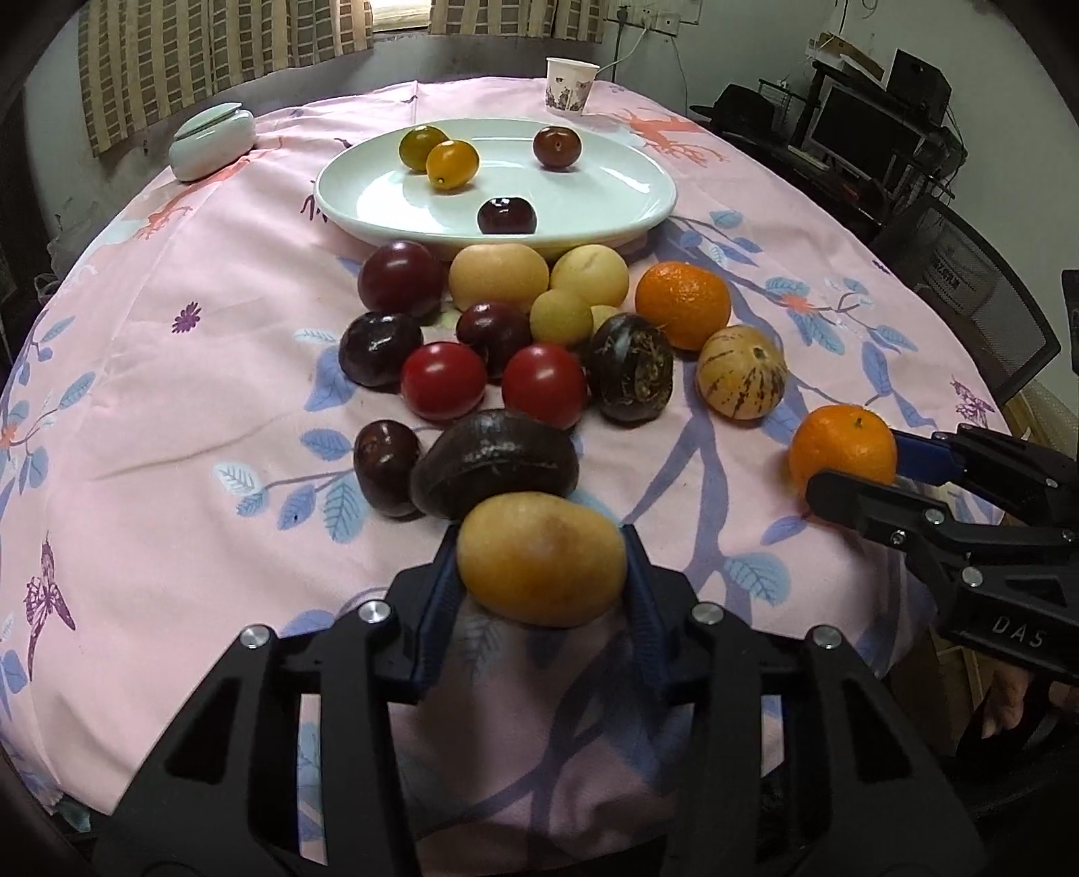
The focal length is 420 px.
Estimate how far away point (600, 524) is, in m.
0.098
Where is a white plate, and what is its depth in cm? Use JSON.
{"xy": [616, 193], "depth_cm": 28.4}
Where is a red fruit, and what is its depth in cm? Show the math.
Location: (444, 376)
Edges: (400, 381), (485, 381)
Span in the image = 485 - 400 = 85 px
Physical span ~ 3.1 cm
Depth = focal length * physical span / span in the image = 420 * 3.1 / 85 = 15.3 cm
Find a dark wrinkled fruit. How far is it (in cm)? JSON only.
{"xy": [631, 357], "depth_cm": 14.2}
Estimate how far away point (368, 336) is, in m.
0.151
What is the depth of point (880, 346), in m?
0.217
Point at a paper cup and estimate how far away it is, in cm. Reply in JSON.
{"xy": [571, 77], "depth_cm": 39.8}
